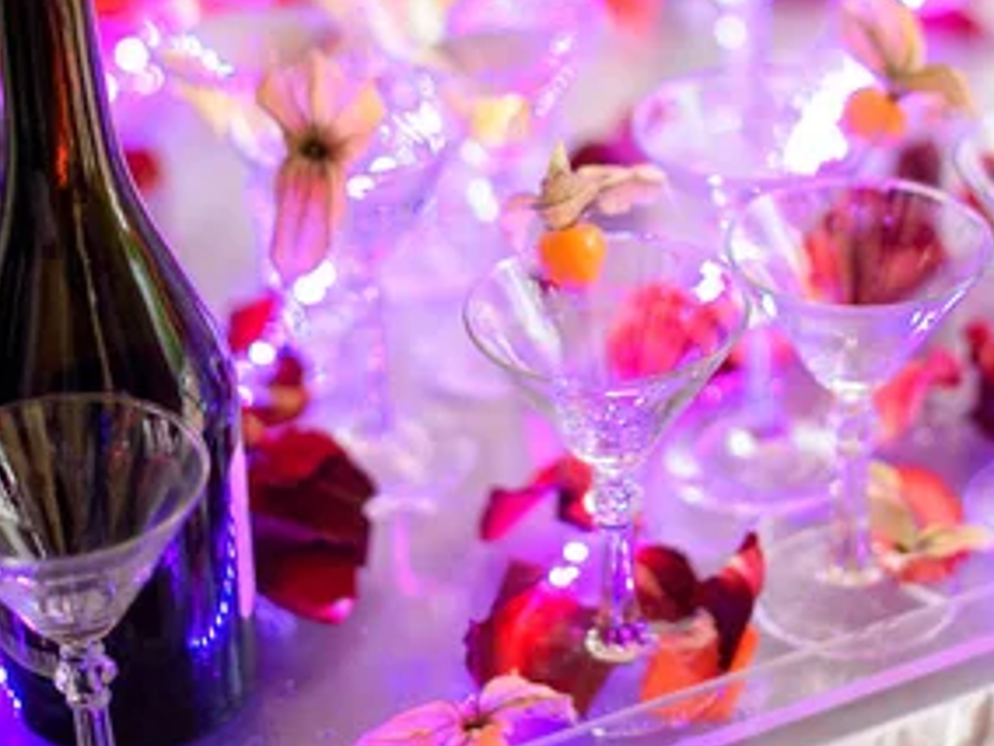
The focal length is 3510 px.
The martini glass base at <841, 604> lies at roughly 123.1 cm from the camera.
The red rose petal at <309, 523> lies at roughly 124.4 cm from the camera.
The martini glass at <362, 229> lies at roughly 129.1 cm from the camera.
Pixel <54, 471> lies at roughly 112.3 cm from the camera.
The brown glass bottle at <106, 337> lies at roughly 116.1 cm from the camera.
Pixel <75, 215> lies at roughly 115.8 cm from the camera.
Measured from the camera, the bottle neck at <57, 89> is 113.0 cm away.
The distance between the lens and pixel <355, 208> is 128.4 cm.
